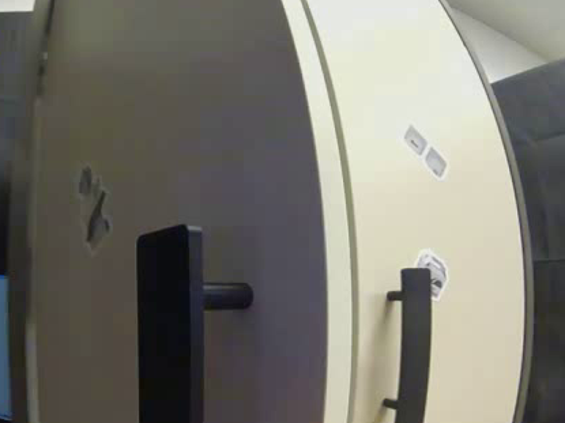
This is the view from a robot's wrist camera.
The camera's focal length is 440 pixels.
How much distance separates the camera from pixel [23, 177]? No need to be exact.
Answer:
Estimated at 320 millimetres.
Can you tell if pixel [60, 65] is more than 200 millimetres away from the camera? (Y/N)
Answer:
Y
What depth would a depth sensor at the camera report for pixel [30, 159]? No need to be exact.
Answer:
The camera is 327 millimetres from pixel [30, 159].
Can you tell how far pixel [2, 267] is from the camera? No need to be exact.
Answer:
I'd estimate 675 millimetres.
So how far is pixel [60, 65] from pixel [30, 159]? No need to be exact.
Answer:
Estimated: 103 millimetres.
How much distance lies between pixel [93, 7] and pixel [23, 177], point to point? No need to be exact.
Answer:
Roughly 182 millimetres in a straight line.
Quick one: depth of pixel [52, 90]? No need to be exact.
Answer:
335 millimetres from the camera.
